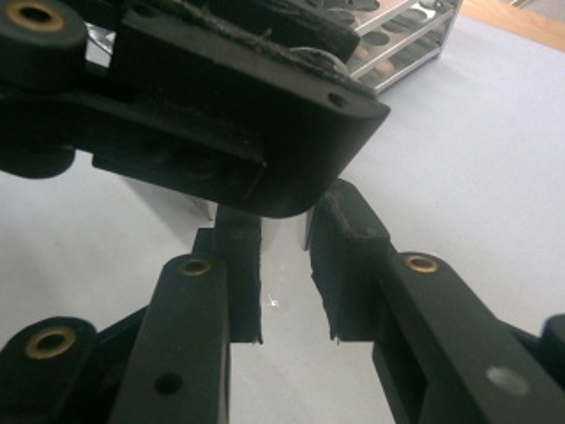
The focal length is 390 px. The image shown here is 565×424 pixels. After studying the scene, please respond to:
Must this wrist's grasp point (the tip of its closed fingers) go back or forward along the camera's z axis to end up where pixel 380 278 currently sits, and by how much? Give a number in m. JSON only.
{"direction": "back", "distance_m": 0.033}

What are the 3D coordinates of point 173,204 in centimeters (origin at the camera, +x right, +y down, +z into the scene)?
(-6.4, -0.5, 22.4)

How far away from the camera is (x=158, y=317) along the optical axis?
0.06m

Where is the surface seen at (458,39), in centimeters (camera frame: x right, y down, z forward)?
(15.3, -15.0, 34.4)

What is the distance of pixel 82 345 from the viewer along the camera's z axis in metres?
0.06

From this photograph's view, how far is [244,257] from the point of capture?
80 mm

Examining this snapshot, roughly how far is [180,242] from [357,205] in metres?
0.14

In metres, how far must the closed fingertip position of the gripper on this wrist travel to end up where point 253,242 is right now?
0.03

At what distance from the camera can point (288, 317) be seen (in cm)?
18.7

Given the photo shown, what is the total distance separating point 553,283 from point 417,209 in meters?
0.08

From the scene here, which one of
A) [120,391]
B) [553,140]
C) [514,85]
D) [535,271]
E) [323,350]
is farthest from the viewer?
[514,85]

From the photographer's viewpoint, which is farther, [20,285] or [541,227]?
[541,227]

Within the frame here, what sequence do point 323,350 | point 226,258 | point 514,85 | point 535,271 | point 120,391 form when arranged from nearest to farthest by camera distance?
1. point 120,391
2. point 226,258
3. point 323,350
4. point 535,271
5. point 514,85

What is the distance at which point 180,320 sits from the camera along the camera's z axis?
0.195 feet

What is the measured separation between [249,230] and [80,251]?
160 mm

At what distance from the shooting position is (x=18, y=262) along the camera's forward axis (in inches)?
7.72

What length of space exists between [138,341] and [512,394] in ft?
0.16

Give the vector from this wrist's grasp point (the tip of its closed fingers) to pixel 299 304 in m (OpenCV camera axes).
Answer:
(0.007, 0.039, 0.078)

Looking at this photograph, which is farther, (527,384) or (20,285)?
(20,285)

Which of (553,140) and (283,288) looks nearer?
(283,288)

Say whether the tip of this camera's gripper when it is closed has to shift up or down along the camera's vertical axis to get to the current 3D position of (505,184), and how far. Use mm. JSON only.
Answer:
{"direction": "up", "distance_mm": 23}

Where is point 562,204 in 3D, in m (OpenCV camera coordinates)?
(0.166, -0.005, 0.238)

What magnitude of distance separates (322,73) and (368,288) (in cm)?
4.6

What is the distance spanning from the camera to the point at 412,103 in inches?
11.36

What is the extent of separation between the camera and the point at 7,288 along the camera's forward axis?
0.19 meters

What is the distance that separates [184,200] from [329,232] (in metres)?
0.15

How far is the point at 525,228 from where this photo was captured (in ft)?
0.74
